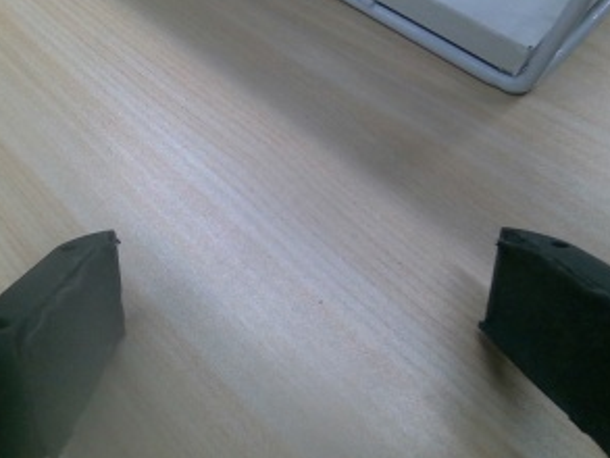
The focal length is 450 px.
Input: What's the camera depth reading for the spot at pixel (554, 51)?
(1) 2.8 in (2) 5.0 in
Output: 2
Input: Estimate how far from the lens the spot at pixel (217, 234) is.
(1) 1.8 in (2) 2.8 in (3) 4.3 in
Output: 3
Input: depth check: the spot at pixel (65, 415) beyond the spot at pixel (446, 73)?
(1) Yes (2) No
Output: 2
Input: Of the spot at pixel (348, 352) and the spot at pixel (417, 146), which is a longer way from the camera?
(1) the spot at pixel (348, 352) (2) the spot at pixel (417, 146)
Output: 2
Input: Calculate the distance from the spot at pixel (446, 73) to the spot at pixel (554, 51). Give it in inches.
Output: 1.1 in.
